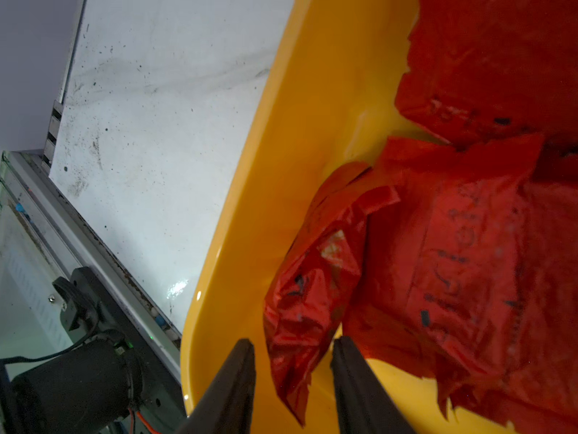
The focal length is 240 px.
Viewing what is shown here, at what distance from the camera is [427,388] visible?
0.392ft

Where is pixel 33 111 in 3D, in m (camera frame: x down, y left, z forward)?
(-0.127, 0.332, 0.315)

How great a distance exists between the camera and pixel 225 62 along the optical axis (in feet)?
0.536

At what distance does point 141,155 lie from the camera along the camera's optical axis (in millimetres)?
207

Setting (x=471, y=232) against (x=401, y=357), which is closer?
(x=471, y=232)

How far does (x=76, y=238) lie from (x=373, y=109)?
0.305 metres

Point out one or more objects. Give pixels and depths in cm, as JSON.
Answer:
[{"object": "storage box", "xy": [286, 150], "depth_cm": 9.3}, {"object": "crinkled red sachet", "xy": [309, 285], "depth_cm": 8.7}]

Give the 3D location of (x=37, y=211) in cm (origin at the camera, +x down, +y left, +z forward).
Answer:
(-0.7, 30.3, 29.5)

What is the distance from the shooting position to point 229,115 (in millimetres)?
164

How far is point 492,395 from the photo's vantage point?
0.304 ft

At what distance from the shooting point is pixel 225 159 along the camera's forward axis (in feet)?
0.551

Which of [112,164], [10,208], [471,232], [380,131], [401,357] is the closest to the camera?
[471,232]

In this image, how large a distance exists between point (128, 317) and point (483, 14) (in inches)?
11.45

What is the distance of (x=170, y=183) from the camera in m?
0.193

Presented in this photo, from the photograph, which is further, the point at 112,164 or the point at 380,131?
the point at 112,164

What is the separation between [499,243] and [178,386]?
23.5 centimetres

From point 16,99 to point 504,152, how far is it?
0.477 m

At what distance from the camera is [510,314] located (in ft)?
0.233
